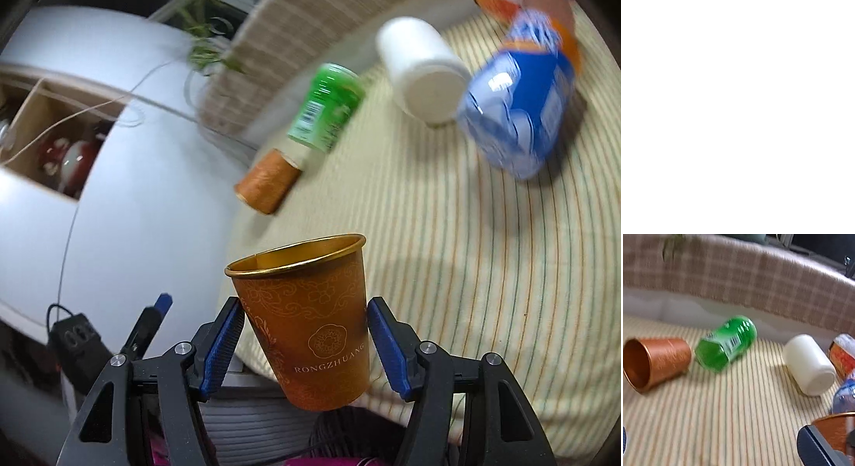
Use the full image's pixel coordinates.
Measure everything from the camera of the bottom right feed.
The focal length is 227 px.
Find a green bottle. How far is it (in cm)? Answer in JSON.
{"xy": [727, 348], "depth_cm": 35.0}
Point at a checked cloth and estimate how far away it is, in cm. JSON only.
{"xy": [727, 274], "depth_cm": 44.0}
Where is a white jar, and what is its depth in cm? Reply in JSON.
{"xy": [810, 364], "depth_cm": 34.9}
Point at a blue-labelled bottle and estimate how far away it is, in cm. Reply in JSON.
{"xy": [854, 390], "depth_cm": 30.3}
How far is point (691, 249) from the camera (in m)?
0.41
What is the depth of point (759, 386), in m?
0.37
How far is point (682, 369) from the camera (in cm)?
34.0
